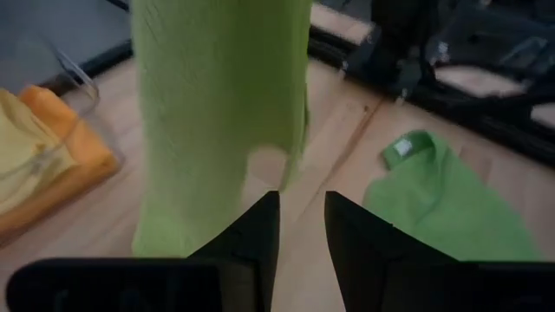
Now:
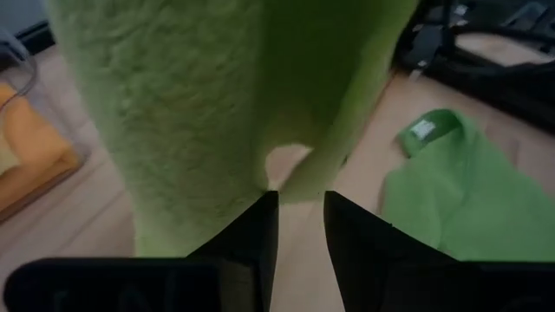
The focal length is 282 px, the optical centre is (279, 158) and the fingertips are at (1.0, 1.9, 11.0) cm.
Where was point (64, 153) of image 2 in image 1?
[106, 158]
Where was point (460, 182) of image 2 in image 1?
[432, 192]
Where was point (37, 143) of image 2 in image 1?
[88, 150]
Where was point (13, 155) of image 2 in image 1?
[72, 158]
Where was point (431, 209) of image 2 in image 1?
[404, 212]
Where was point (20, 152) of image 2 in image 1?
[76, 156]
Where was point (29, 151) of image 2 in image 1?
[82, 156]
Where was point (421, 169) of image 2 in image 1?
[399, 180]
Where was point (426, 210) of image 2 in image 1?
[400, 213]
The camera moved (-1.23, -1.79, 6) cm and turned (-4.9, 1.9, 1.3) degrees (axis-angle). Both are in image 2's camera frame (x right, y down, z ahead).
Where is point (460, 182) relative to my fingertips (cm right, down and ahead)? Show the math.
In image 1: (432, 192)
Lens distortion: small
Corrected for the turn = (432, 192) rotated by (4.9, -1.9, -1.3) degrees = (420, 164)
Disparity in x = 420 - 460 = -40 px
Pixels from centre = 420 - 279 = 141 px
Depth = (focal length × move right - pixels from centre × move ahead) / disparity = (282 × (-1.23) - 141 × 6) / (-40) = (-346.86 - 846) / (-40) = -1192.86 / (-40) = 29.8 cm
Right of the camera ≈ 19.4 cm
Down from the camera ≈ 2.5 cm
Offset = (right, down, depth) - fingertips = (19.4, 2.5, 29.8) - (1.0, 1.9, 11.0) = (18.4, 0.6, 18.8) cm
If I closed now, would that point be between the fingertips? no
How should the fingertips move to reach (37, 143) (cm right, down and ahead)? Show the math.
In image 1: (88, 150)
Lens distortion: small
Corrected for the turn = (88, 150) rotated by (4.9, -1.9, -1.3) degrees = (73, 130)
Disparity in x = 73 - 37 = 36 px
Pixels from centre = 73 - 279 = -206 px
Depth = (focal length × move right - pixels from centre × move ahead) / disparity = (282 × (-1.23) - (-206) × 6) / 36 = (-346.86 - (-1236)) / 36 = 889.14 / 36 = 24.7 cm
Right of the camera ≈ -21.5 cm
Down from the camera ≈ -1.4 cm
Offset = (right, down, depth) - fingertips = (-21.5, -1.4, 24.7) - (1.0, 1.9, 11.0) = (-22.5, -3.3, 13.7) cm
If I closed now, would that point be between the fingertips? no
